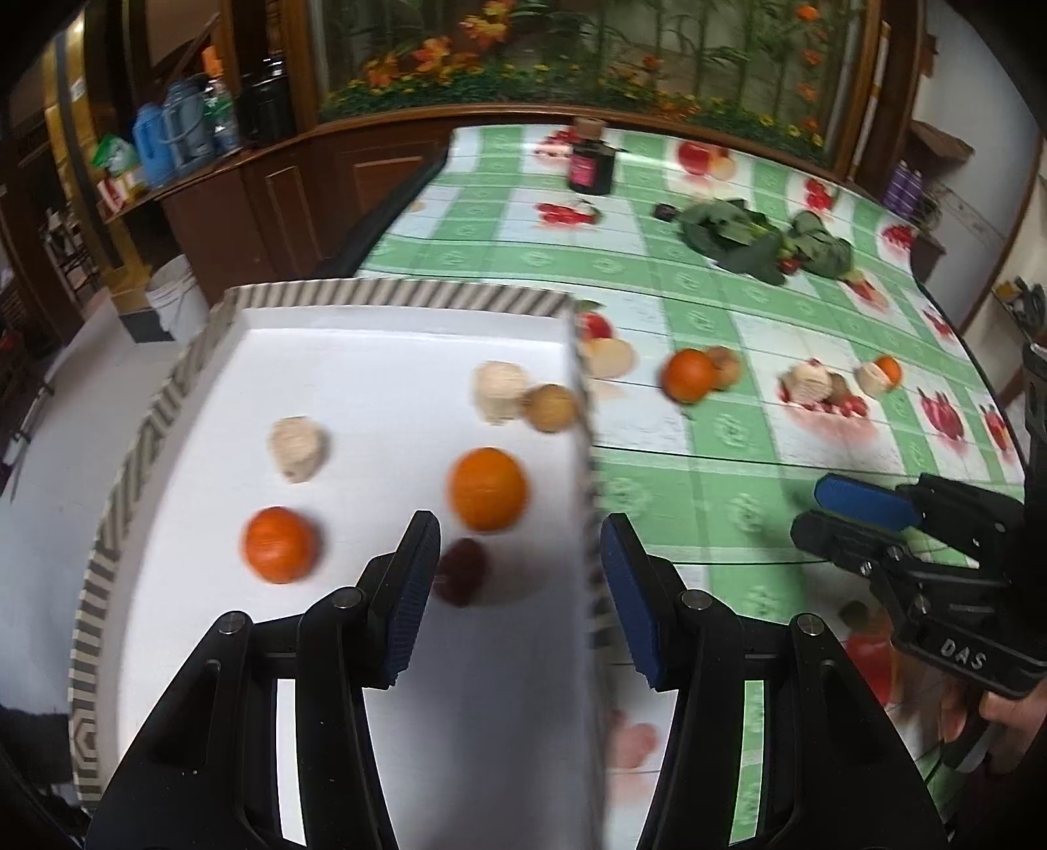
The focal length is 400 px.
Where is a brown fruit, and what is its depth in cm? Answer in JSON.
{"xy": [551, 407], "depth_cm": 18.9}
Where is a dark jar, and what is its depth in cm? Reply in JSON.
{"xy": [593, 167], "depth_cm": 37.6}
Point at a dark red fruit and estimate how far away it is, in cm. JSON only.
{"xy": [462, 571], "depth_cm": 15.2}
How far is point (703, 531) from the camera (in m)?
0.17
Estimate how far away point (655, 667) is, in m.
0.07
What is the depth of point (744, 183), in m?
0.43
